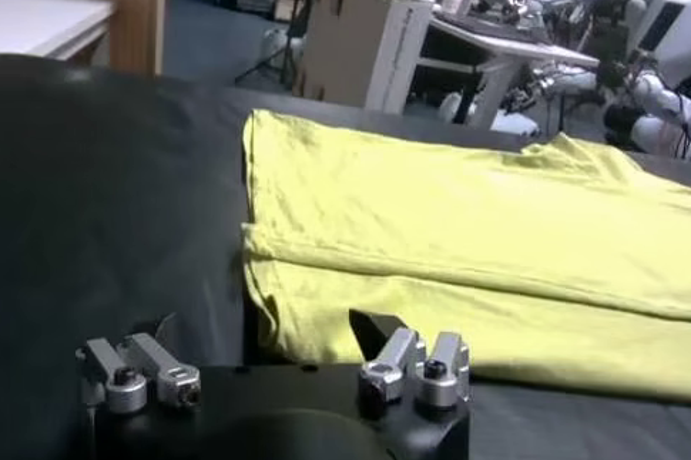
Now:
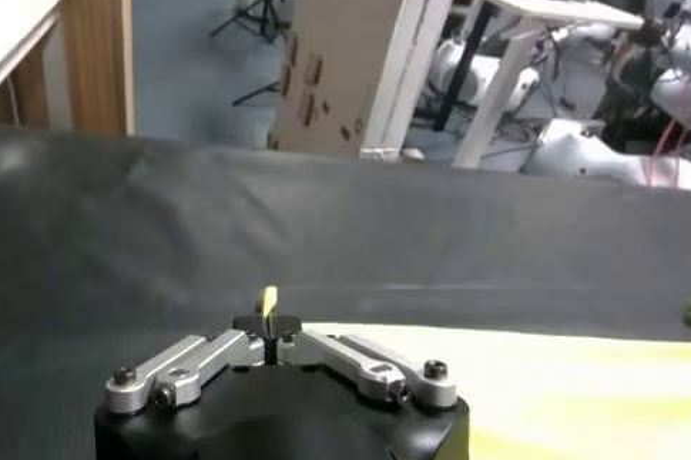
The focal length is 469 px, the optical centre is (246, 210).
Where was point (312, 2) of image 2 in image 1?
[318, 40]
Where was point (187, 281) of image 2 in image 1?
[184, 132]
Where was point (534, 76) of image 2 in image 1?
[533, 125]
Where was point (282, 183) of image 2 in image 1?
[255, 104]
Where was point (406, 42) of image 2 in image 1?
[388, 65]
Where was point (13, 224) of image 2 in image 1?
[81, 101]
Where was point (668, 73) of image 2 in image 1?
[643, 116]
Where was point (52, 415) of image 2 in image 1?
[102, 162]
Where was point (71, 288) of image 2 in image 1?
[115, 126]
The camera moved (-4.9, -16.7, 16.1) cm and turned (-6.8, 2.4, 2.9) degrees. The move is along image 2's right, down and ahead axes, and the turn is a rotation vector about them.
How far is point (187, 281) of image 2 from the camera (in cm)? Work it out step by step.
In image 1: (184, 132)
Lens distortion: small
With the camera's turn undone = (184, 132) rotated by (6.8, -2.4, -2.9) degrees = (156, 77)
Parallax in y = 77 - 281 = -204 px
Pixels from centre = 77 - 210 = -133 px
Depth = (focal length * move down - pixels from centre * move ahead) / parallax = (469 * (-16.7) - (-133) * 16.1) / (-204) = (-7832.3 - (-2141.3)) / (-204) = -5691 / (-204) = 27.9 cm
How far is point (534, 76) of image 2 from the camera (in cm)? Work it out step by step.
In image 1: (533, 125)
Lens distortion: small
With the camera's turn undone = (533, 125) rotated by (6.8, -2.4, -2.9) degrees = (509, 55)
Parallax in x = 509 - 534 = -25 px
Pixels from centre = 509 - 246 = 263 px
Depth = (focal length * move right - pixels from centre * move ahead) / parallax = (469 * (-4.9) - 263 * 16.1) / (-25) = (-2298.1 - 4234.3) / (-25) = -6532.4 / (-25) = 261.3 cm
